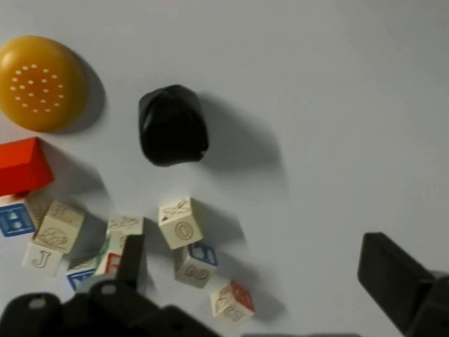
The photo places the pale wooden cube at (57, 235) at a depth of 33.8 centimetres.
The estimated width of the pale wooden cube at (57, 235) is 3.1 centimetres.
